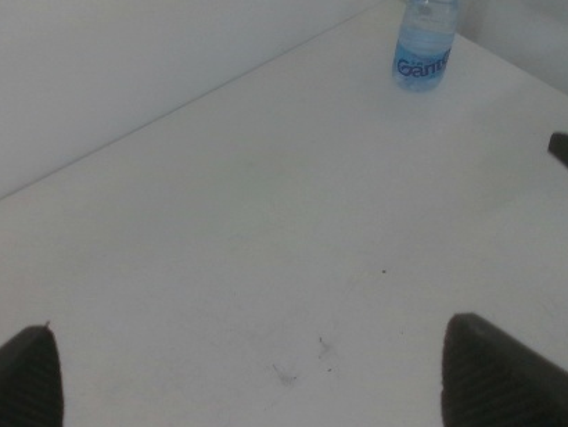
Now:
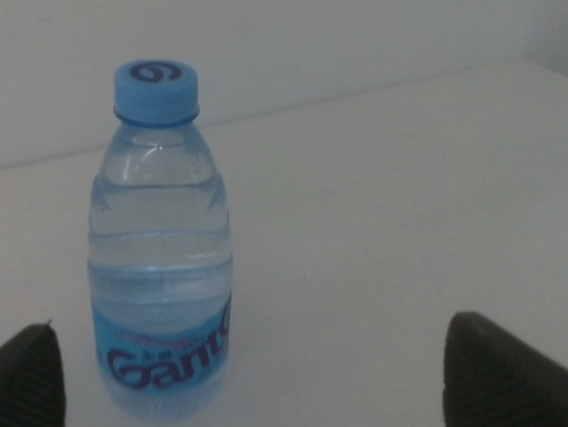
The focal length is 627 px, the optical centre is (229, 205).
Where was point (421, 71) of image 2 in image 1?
[313, 25]
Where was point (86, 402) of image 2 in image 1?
[132, 329]
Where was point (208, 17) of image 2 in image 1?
[149, 47]
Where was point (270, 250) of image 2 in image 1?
[217, 212]
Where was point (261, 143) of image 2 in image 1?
[202, 120]
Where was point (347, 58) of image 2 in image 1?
[254, 37]
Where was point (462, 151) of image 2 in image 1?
[339, 102]
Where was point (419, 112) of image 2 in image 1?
[312, 66]
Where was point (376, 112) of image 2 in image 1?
[281, 72]
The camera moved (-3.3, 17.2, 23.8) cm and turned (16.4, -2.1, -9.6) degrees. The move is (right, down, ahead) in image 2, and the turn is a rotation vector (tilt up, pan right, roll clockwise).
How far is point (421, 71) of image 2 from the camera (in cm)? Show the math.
In image 1: (313, 25)
Lens distortion: small
Without the rotation = (313, 25) rotated by (-16.4, 2.1, 9.6) degrees = (346, 226)
Parallax in y = 226 - 71 = 155 px
Pixels from centre = 226 - 205 = 21 px
Depth = (focal length * move down - pixels from centre * move ahead) / parallax = (627 * 17.2 - 21 * 23.8) / 155 = (10784.4 - 499.8) / 155 = 10284.6 / 155 = 66.4 cm
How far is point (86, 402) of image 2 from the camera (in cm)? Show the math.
In image 1: (132, 329)
Lens distortion: small
Without the rotation = (132, 329) rotated by (-16.4, 2.1, 9.6) degrees = (110, 512)
Parallax in y = 512 - 402 = 110 px
Pixels from centre = 512 - 205 = 307 px
Depth = (focal length * move down - pixels from centre * move ahead) / parallax = (627 * 17.2 - 307 * 23.8) / 110 = (10784.4 - 7306.6) / 110 = 3477.8 / 110 = 31.6 cm
